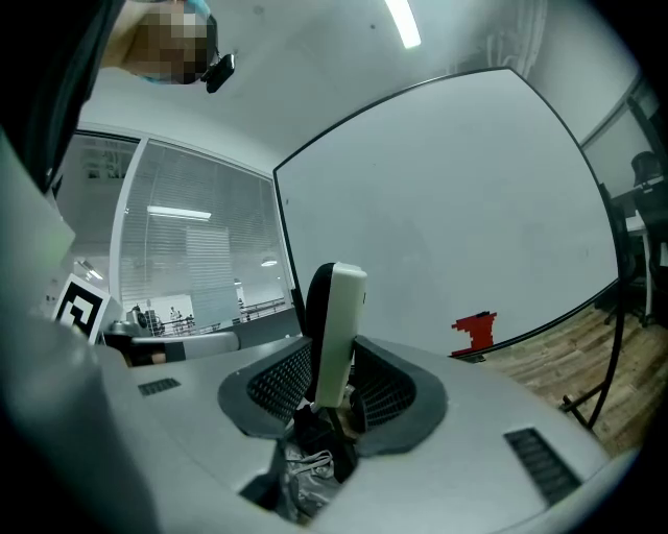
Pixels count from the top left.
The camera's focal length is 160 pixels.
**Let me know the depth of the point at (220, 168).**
110.4 cm

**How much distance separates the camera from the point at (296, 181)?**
55.2 cm

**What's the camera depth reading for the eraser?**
10.3 cm

